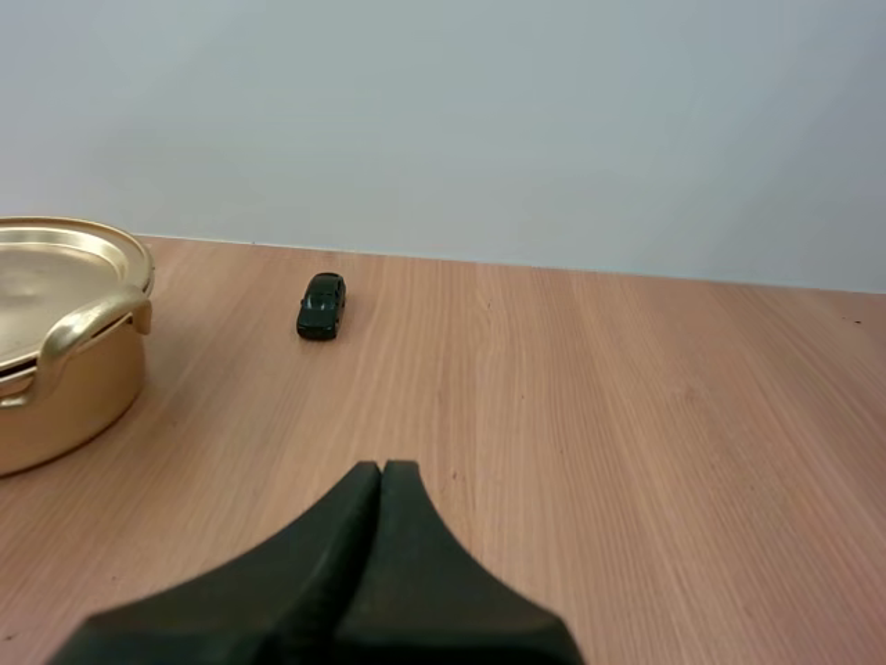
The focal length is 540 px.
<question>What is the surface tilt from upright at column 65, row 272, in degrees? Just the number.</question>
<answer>79</answer>
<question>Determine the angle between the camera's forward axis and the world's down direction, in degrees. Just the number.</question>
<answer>56</answer>
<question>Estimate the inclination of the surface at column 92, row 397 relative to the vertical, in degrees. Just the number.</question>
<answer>11</answer>
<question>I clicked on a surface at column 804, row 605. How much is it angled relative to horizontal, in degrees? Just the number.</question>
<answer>0</answer>
